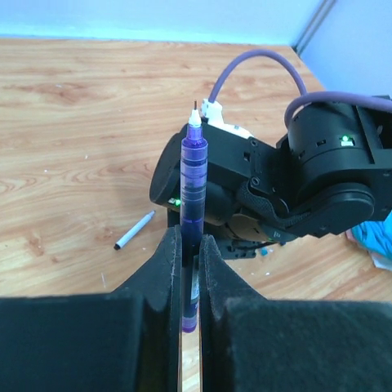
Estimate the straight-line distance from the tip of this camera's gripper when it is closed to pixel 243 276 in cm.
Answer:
35.0

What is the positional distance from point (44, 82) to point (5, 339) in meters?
0.615

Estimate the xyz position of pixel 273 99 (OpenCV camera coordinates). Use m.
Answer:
(0.186, -0.228, 0.761)

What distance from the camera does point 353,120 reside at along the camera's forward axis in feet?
0.675

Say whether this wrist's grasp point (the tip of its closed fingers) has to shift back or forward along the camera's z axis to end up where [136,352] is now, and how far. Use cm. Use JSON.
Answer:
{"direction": "back", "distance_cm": 11.2}

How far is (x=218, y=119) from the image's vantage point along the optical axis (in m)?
0.348

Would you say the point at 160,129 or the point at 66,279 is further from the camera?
the point at 160,129

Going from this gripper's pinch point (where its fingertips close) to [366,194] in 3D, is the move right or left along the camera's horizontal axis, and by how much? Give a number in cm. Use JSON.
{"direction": "right", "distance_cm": 10.3}

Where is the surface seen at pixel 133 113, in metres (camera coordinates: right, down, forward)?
(-0.114, -0.150, 0.583)

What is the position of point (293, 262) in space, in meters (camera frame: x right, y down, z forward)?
(0.159, 0.109, 0.521)

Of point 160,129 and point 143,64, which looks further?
point 143,64

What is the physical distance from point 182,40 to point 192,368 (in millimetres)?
820

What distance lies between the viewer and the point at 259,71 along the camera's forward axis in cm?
81.0

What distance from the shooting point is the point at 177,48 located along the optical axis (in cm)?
74.5

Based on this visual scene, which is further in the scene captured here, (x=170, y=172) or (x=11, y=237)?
(x=11, y=237)

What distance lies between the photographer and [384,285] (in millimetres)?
561

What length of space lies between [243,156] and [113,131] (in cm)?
37.2

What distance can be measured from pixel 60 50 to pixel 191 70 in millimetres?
273

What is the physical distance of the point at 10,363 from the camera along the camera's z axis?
30mm

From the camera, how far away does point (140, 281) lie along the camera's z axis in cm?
8.8

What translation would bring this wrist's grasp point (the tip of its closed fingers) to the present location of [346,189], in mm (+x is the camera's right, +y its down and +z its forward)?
(90, -24, 38)

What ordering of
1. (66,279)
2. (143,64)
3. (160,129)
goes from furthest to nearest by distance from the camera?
(143,64)
(160,129)
(66,279)

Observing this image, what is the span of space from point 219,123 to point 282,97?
19.37 inches

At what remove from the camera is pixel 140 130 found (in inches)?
22.34

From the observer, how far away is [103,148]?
0.517 metres

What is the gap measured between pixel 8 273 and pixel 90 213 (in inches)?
4.92

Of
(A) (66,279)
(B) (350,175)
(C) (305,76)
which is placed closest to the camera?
(B) (350,175)
